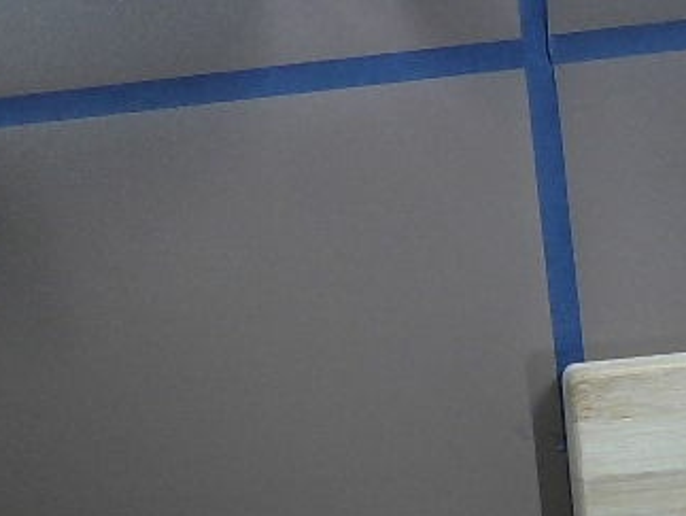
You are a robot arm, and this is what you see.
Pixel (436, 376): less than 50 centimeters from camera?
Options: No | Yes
Yes
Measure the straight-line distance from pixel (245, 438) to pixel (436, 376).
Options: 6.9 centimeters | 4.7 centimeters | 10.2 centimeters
6.9 centimeters
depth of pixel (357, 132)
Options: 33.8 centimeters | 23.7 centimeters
33.8 centimeters
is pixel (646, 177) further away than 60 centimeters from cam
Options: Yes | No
No
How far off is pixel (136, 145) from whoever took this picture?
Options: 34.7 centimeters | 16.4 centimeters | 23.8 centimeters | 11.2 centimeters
34.7 centimeters
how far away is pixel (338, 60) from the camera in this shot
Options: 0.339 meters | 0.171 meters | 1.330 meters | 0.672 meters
0.339 meters
